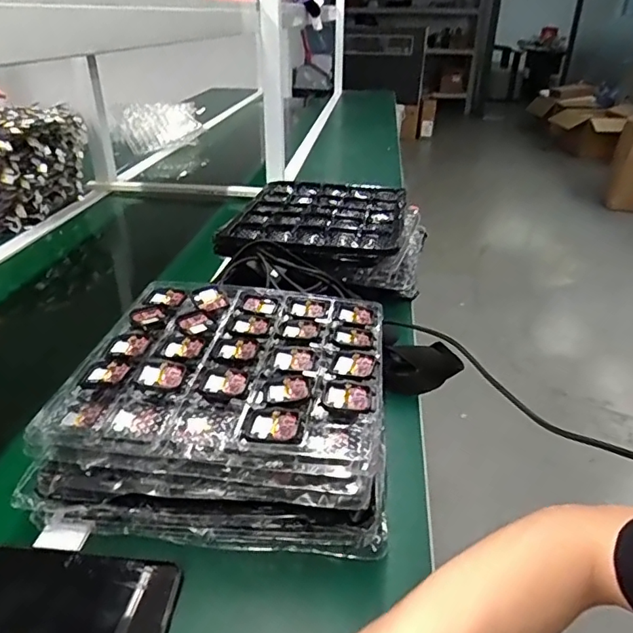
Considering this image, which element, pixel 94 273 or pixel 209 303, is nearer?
pixel 209 303

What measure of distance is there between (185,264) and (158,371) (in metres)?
0.99

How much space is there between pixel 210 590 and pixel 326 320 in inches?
11.22

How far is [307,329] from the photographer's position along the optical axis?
55.2 cm

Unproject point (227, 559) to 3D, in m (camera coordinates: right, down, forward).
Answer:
(-0.075, 0.205, 0.437)

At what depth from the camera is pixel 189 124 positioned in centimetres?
176.2

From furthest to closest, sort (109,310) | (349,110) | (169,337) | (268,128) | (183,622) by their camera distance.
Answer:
(349,110) > (109,310) > (268,128) > (169,337) > (183,622)

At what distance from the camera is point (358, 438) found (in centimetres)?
42.8

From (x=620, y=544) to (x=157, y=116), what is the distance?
70.71 inches

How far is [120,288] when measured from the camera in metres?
1.42

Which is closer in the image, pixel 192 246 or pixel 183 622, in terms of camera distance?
pixel 183 622

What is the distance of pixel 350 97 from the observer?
275.4 centimetres

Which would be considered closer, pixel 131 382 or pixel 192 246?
pixel 131 382

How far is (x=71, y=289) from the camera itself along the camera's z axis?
1.23 meters

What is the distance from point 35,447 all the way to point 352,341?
0.30 m

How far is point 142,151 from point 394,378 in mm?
1356

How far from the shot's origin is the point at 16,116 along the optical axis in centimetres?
108.9

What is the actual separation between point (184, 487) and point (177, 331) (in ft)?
0.59

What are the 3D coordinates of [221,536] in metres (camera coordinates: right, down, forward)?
(-0.081, 0.186, 0.439)

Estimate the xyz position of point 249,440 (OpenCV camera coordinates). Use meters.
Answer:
(-0.053, 0.098, 0.410)

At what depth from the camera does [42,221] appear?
1152 mm

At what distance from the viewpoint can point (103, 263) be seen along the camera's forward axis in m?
1.35

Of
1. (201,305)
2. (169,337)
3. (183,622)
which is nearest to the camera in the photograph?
(183,622)
